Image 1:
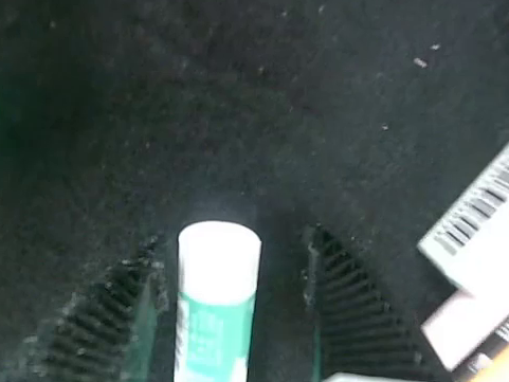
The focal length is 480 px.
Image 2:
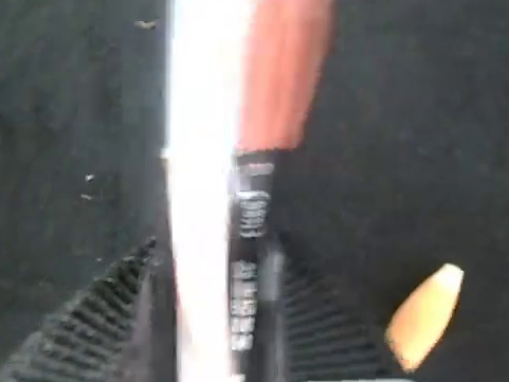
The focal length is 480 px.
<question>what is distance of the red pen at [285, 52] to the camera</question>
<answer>It's 10.6 cm away.</answer>
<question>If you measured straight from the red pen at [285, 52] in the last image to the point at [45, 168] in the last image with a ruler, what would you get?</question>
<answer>Somewhere around 6.4 cm.</answer>
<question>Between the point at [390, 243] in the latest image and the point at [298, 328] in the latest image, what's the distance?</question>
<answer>Estimated: 4.2 cm.</answer>
